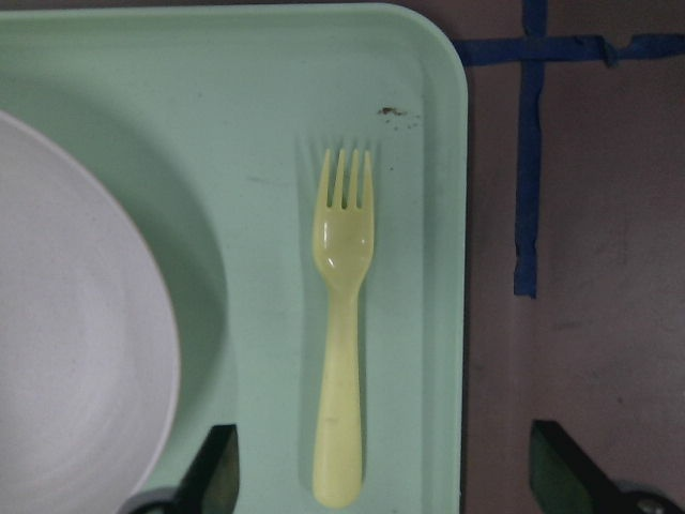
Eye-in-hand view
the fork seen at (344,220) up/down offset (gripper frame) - Up 6.8 cm.
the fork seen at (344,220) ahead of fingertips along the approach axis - 5.0 cm.
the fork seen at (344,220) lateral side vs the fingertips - Left.
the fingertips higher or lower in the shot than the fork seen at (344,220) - Lower.
